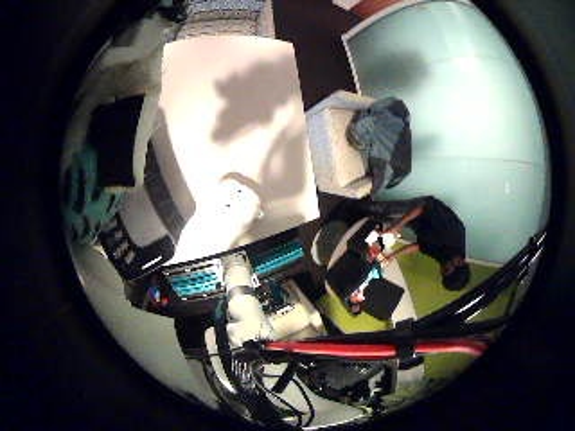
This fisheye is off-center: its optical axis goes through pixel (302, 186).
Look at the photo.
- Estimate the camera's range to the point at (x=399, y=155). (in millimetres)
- The depth is 1054 millimetres.
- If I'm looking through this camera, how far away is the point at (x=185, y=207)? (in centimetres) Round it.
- 31 centimetres or so.
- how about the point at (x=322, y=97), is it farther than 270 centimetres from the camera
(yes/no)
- No.
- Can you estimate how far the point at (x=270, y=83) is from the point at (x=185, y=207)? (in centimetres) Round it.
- That's roughly 50 centimetres.
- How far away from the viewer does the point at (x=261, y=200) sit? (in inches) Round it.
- The point at (x=261, y=200) sits about 17 inches away.
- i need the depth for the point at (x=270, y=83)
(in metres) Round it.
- 0.42 metres.
